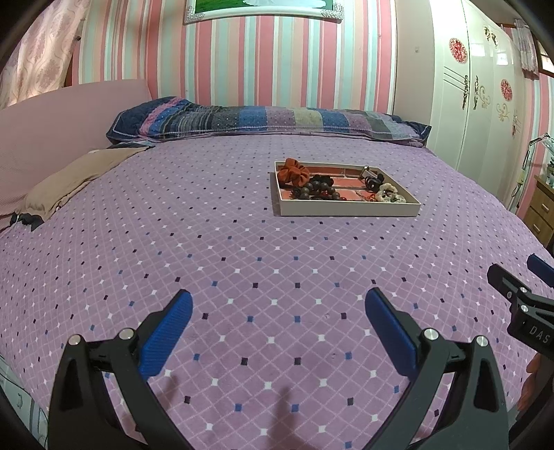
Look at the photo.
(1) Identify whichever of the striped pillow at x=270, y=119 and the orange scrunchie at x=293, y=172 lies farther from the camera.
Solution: striped pillow
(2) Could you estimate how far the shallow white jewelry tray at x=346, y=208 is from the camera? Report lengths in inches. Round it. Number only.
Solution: 16
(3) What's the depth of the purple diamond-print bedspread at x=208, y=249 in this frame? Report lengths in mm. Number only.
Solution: 322
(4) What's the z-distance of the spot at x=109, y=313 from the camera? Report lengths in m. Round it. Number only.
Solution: 0.20
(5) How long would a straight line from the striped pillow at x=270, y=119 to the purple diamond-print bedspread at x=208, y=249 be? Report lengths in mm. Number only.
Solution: 1036
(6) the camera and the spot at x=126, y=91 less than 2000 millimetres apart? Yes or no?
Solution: Yes.
